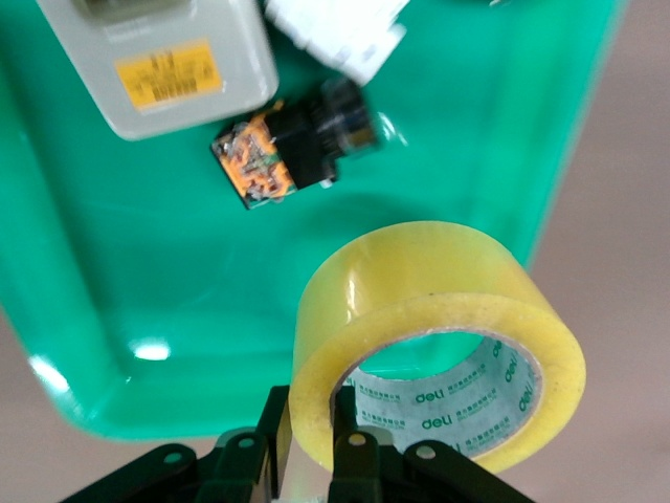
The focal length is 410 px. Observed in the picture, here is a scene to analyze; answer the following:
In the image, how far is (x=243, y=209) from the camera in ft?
0.689

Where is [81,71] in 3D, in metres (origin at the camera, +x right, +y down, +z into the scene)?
(-0.079, -0.057, 0.124)

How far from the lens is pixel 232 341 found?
0.857ft

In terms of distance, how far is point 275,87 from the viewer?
143mm

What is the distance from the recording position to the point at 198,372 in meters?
0.272

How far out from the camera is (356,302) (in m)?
0.133

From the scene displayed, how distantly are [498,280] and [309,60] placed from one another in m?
0.118

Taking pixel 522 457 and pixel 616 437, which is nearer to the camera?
pixel 522 457

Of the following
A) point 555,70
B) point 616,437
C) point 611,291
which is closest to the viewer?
point 555,70

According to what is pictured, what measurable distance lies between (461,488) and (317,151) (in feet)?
0.419

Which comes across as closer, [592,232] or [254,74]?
[254,74]

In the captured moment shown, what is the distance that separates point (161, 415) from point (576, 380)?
23.9cm

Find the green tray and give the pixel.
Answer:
(127, 284)

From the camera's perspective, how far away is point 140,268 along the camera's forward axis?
0.734 feet

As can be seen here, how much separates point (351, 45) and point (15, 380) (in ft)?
0.964

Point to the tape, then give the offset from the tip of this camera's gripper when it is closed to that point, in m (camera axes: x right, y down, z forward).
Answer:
(419, 304), offset (0.035, -0.047, -0.040)

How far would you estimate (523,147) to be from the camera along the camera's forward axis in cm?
18.8

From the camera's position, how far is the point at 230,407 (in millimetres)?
269

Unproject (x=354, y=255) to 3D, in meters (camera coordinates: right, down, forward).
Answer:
(0.006, 0.000, 0.154)
